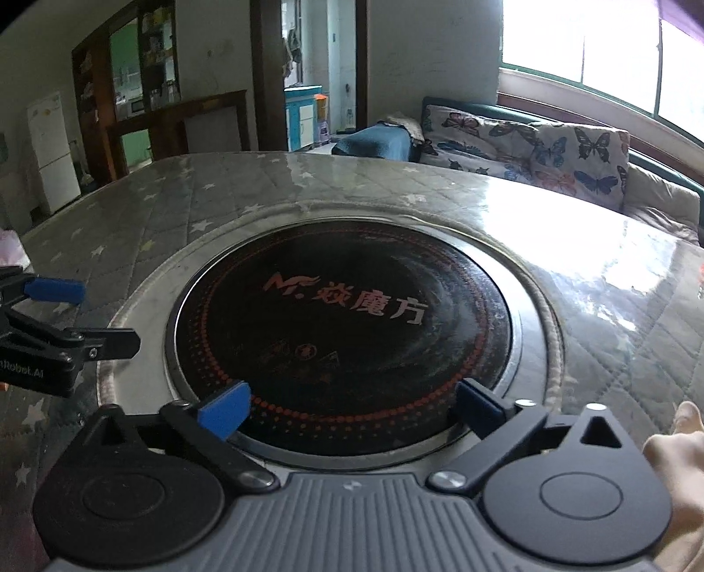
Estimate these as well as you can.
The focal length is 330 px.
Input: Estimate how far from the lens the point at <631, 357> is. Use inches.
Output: 6.4 in, roughly.
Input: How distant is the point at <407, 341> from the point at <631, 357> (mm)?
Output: Best guess: 164 mm.
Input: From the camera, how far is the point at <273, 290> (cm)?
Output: About 22.5 cm from the camera.
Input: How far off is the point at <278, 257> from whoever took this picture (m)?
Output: The camera is 0.259 m from the point at <278, 257>.
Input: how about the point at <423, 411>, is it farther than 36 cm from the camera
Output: no
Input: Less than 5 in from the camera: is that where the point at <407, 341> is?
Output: no
